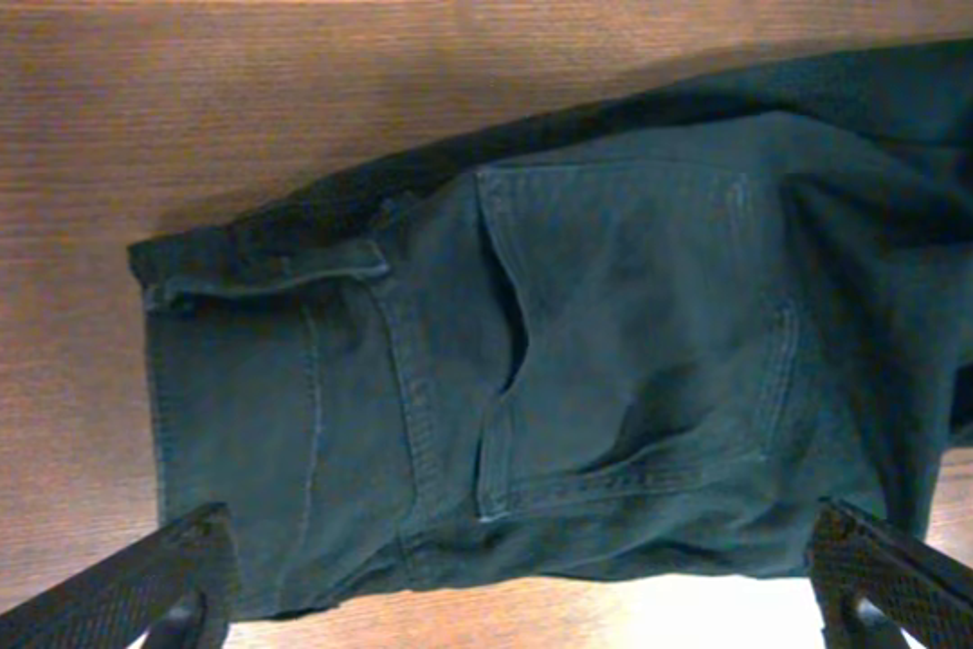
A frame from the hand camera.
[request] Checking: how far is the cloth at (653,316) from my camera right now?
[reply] Roughly 240 millimeters.
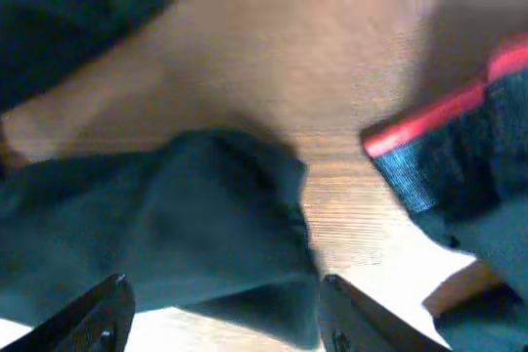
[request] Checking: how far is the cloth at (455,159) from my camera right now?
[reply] Roughly 169 millimeters.
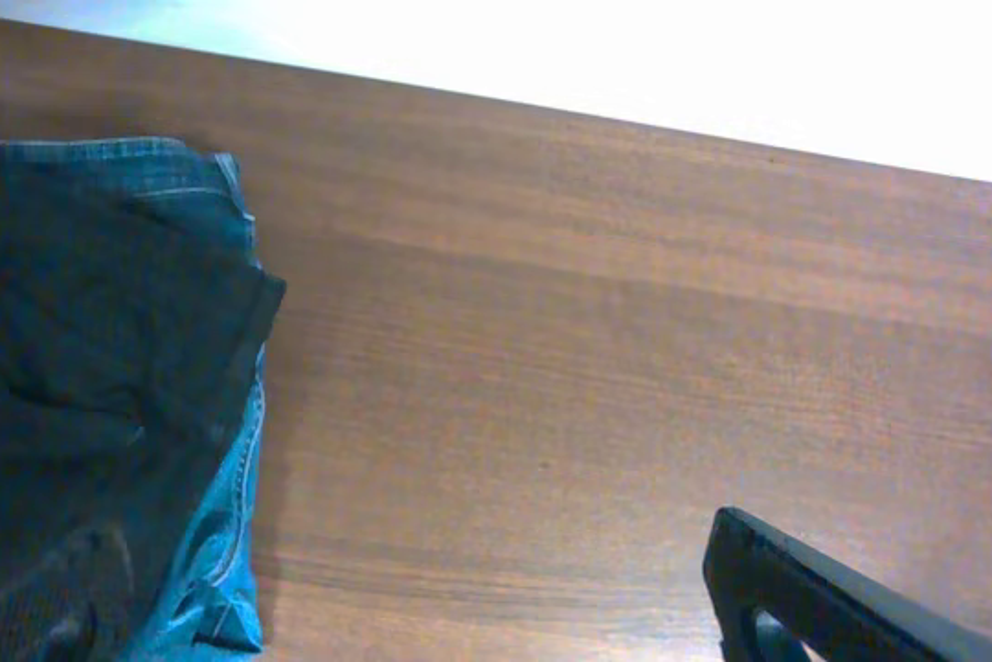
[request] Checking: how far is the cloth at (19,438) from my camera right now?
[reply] Roughly 324 millimeters.
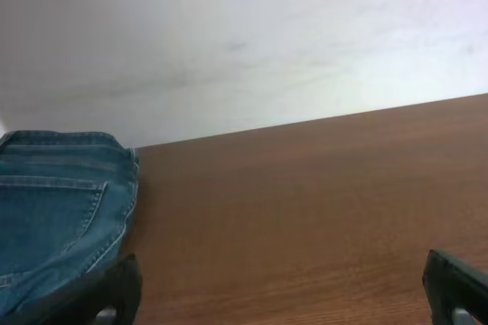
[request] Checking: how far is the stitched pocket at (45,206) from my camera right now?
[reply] Roughly 363 millimeters.
